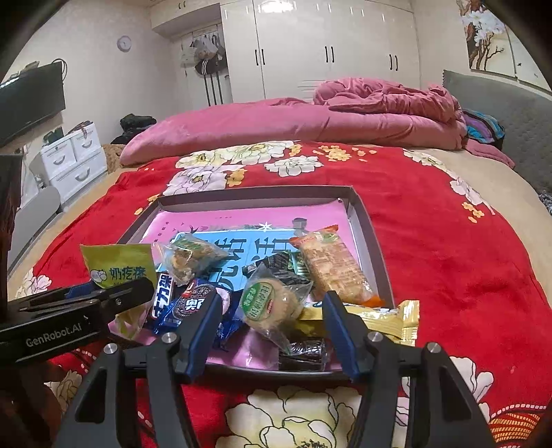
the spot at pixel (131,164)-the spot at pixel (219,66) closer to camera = spot at pixel (131,164)
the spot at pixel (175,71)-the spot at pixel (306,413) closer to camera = spot at pixel (306,413)
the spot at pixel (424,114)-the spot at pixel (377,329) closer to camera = spot at pixel (377,329)
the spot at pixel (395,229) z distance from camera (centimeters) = 22.3
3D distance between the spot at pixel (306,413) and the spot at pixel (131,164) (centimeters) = 91.7
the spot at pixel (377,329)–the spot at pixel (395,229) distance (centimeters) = 15.9
